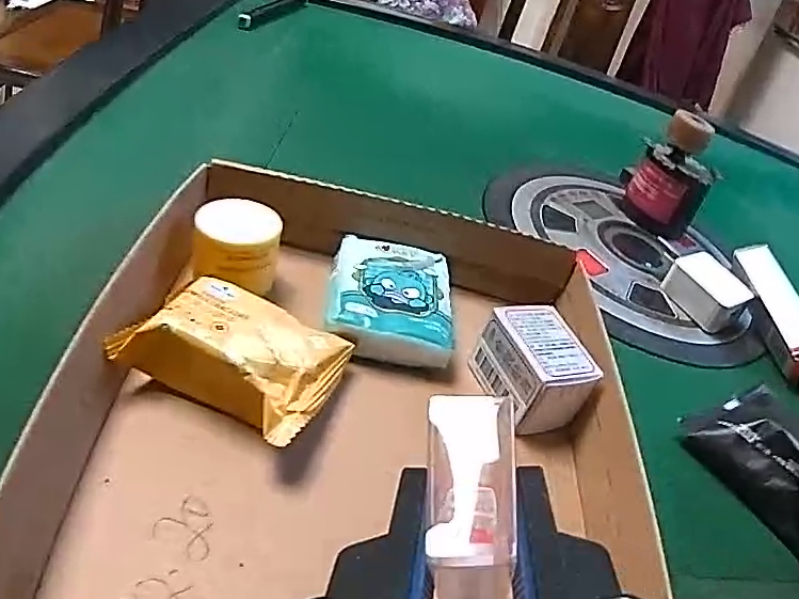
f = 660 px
Query: What's the z-distance of the teal tissue pack from the camera (inches)? Digits only.
Result: 11.4
Query: Which lies at a shorter distance from the camera: the yellow packet or the small white box seen at (540, 362)?
Result: yellow packet
Query: How wide must the gripper open to fit around the teal tissue pack (inches)? Digits only.
Result: 2.2
Query: What is the direct line distance between the red cap seen at (470, 506) and the yellow jar seen at (238, 241) (inches)? Digits only.
Result: 7.8
Query: Which is at less depth: the red cap or the cardboard box seen at (220, 517)?
Result: red cap
